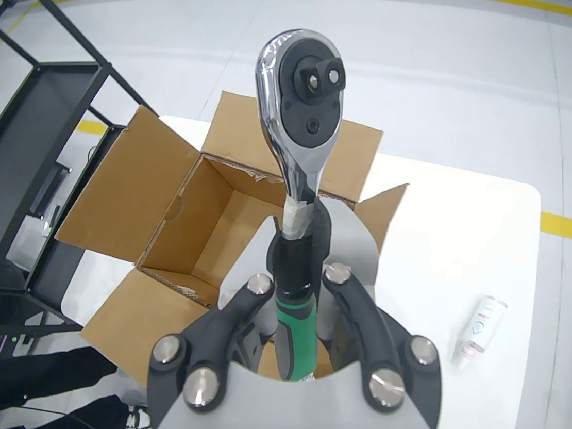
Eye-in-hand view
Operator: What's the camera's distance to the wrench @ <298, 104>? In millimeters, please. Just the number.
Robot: 97
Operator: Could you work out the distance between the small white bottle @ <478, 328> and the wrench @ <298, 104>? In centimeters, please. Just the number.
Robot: 49.5
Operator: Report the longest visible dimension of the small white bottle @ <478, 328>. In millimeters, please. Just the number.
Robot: 137
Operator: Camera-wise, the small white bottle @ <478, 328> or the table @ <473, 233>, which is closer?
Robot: small white bottle
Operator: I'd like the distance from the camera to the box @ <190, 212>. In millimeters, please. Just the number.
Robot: 468
